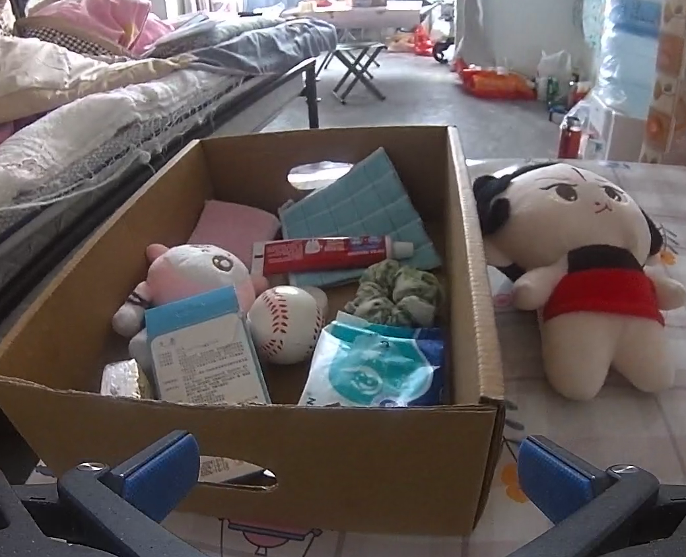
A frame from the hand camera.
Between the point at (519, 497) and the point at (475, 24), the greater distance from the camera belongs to the point at (475, 24).
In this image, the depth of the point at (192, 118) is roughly 82.7 cm.
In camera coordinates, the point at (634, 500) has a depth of 7.0 cm.
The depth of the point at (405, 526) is 23.7 cm.
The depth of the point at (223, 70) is 92.3 cm.
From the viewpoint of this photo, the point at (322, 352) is 30.0 cm away.
